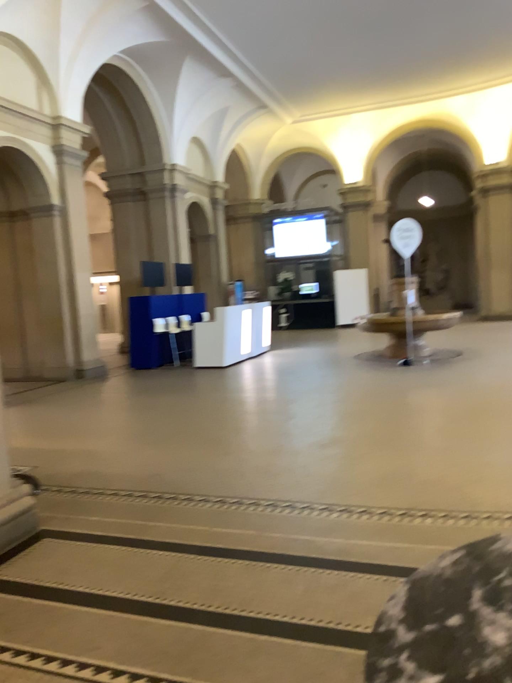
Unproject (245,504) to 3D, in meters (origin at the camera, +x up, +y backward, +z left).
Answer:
(-1.15, -3.80, 0.06)

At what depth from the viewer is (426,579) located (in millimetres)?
611

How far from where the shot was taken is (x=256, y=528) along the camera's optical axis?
3408mm

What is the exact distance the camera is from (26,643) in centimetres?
238

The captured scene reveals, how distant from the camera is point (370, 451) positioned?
15.5 ft

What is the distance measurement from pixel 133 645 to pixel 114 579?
1.95 feet

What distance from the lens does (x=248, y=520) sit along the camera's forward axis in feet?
11.6

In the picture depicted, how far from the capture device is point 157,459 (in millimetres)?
4824

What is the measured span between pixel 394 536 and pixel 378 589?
1.84ft

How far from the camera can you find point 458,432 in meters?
4.95

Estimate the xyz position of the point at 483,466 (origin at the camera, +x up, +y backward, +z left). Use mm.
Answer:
(-971, -4113, -1666)

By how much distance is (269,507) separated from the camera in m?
3.72

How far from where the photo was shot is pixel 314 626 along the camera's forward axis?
2.36 metres

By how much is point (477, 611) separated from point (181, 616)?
225 cm

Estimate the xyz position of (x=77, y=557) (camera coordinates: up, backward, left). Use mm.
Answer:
(-1255, -3158, 997)
